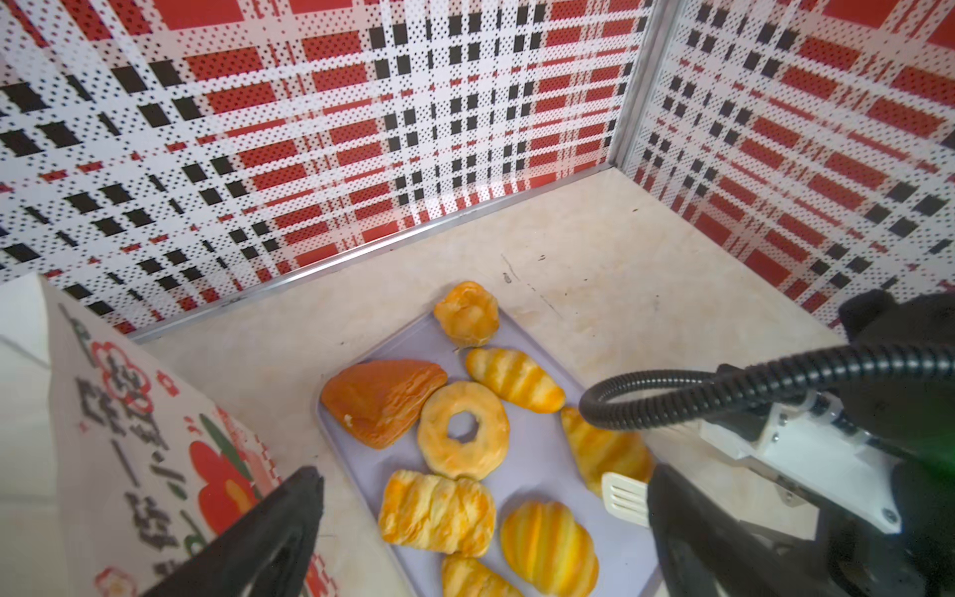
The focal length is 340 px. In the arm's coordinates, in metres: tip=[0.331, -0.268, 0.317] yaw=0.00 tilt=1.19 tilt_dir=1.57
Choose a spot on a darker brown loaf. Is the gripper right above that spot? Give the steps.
Darker brown loaf: pixel (383, 401)
Where the gripper would land: (478, 573)
Error right in the image: about -0.105 m
Error up in the image: about 0.140 m
Image right, in the arm's axes = (cos(yaw), sin(yaw)) = (cos(0.00), sin(0.00)) = (1.000, 0.000)
Image up, in the arm's axes = (-sin(yaw), cos(yaw)) = (0.000, 1.000)
Move = error right * image right + error up * image up = -0.105 * (1.000, 0.000) + 0.140 * (0.000, 1.000) = (-0.105, 0.140) m
New position = tip + move = (0.331, -0.268) + (-0.105, 0.140) = (0.226, -0.128) m
Distance to move = sqrt((-0.105)^2 + 0.140^2) = 0.175 m
Lined up (within 0.02 m)? 0.175 >= 0.02, so no
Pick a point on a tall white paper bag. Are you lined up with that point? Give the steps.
Tall white paper bag: pixel (130, 413)
Where the gripper would land: (478, 573)
Error right in the image: about -0.199 m
Error up in the image: about 0.057 m
Image right, in the arm's axes = (cos(yaw), sin(yaw)) = (cos(0.00), sin(0.00)) = (1.000, 0.000)
Image up, in the arm's axes = (-sin(yaw), cos(yaw)) = (0.000, 1.000)
Move = error right * image right + error up * image up = -0.199 * (1.000, 0.000) + 0.057 * (0.000, 1.000) = (-0.199, 0.057) m
New position = tip + move = (0.331, -0.268) + (-0.199, 0.057) = (0.132, -0.211) m
Distance to move = sqrt((-0.199)^2 + 0.057^2) = 0.207 m
Lined up (within 0.02 m)? 0.207 >= 0.02, so no
